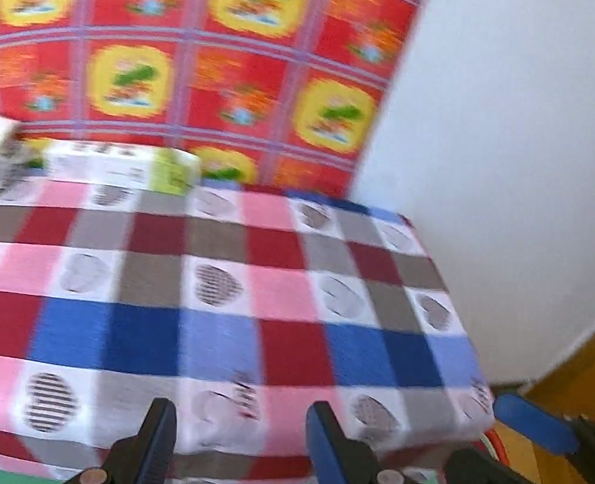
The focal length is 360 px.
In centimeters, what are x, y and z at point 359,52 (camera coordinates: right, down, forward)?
(9.4, -26.9, 45.5)

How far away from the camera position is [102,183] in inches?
18.35

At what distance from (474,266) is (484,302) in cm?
17.1

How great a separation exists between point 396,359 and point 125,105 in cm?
48.2

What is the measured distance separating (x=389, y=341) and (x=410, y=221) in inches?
13.15

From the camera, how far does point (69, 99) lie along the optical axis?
1.363 ft

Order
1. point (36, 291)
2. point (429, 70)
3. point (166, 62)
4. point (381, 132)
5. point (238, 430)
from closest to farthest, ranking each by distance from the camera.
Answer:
1. point (238, 430)
2. point (36, 291)
3. point (166, 62)
4. point (429, 70)
5. point (381, 132)

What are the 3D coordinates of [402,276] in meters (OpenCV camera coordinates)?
(0.150, 0.044, 0.501)

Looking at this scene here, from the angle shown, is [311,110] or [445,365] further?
[311,110]

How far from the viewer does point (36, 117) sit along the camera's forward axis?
415mm

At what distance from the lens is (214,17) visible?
0.397m

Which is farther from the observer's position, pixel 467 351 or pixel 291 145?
pixel 291 145

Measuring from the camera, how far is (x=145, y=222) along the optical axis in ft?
1.402

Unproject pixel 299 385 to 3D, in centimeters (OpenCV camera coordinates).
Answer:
(0.4, 13.1, 31.5)

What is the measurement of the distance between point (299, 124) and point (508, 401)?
1.475 feet

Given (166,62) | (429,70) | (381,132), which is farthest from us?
(381,132)

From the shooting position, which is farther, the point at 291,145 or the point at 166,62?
the point at 291,145

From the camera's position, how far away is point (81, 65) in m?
0.390

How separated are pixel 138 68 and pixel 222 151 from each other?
0.587ft

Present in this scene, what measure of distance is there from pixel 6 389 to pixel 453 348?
49.5cm

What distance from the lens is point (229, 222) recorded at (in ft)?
1.549

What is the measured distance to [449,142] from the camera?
1.872 ft

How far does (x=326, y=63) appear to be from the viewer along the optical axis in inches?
18.17
